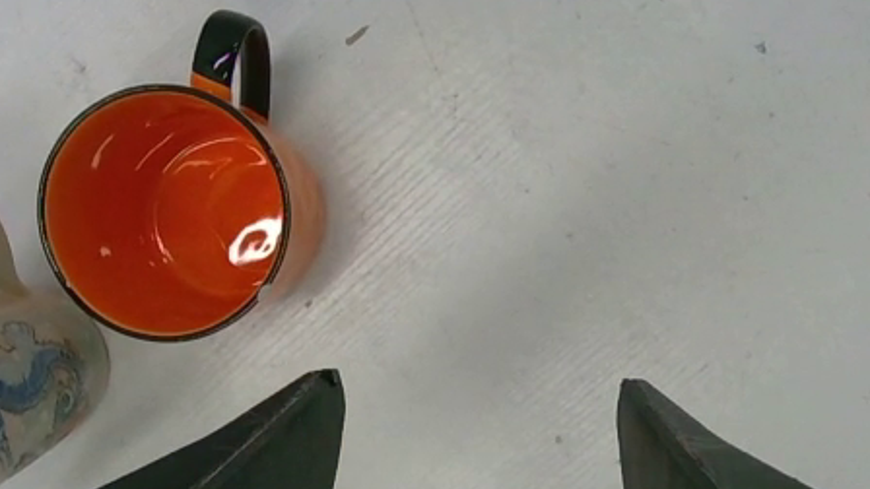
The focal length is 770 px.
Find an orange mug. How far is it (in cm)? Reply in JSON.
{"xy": [183, 214], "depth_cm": 33.8}
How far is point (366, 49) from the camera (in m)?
0.34
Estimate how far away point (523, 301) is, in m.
0.36
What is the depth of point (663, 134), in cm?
35.1
